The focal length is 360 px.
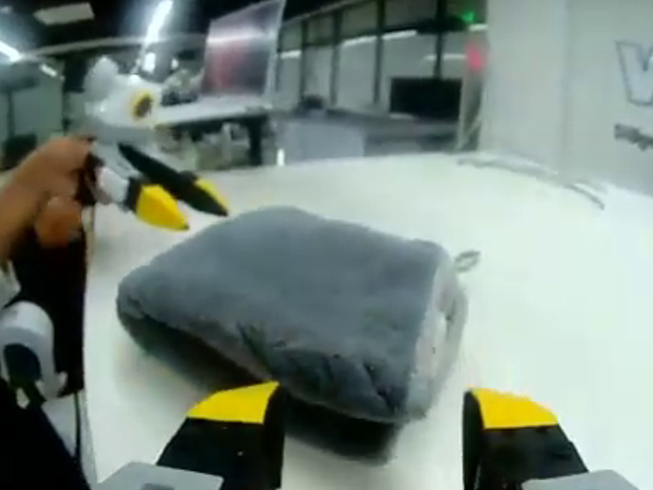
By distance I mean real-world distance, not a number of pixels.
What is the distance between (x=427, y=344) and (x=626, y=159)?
2.77 meters

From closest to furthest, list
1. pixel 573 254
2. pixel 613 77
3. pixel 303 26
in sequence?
pixel 573 254 < pixel 613 77 < pixel 303 26

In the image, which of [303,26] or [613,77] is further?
[303,26]

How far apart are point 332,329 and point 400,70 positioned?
426.9cm

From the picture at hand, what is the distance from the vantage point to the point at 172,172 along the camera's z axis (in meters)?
0.31

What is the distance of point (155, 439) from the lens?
0.499 feet

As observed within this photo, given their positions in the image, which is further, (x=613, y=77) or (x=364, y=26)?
(x=364, y=26)

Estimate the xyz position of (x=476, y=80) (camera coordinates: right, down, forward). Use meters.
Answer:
(1.170, -1.297, 2.470)

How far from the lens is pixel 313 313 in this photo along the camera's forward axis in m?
0.16

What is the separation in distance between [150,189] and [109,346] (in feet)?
0.41

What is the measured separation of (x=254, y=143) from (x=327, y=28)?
4635mm

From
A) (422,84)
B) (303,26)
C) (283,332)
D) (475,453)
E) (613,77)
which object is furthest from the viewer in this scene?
(303,26)

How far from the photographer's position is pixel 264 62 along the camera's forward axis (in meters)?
0.69

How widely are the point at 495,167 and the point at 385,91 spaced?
3565 millimetres

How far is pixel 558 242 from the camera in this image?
400mm

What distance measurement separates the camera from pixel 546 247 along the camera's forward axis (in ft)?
1.26

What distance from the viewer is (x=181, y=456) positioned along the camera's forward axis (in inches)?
2.76

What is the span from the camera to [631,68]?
163.4cm

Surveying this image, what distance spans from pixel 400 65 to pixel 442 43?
63.5 centimetres

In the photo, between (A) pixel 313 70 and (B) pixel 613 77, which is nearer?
(B) pixel 613 77

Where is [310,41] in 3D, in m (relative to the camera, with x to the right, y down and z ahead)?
(-0.306, -3.068, 4.880)

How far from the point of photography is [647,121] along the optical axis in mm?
1658

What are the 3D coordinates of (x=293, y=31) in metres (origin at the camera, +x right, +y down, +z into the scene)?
(-0.588, -3.304, 4.931)
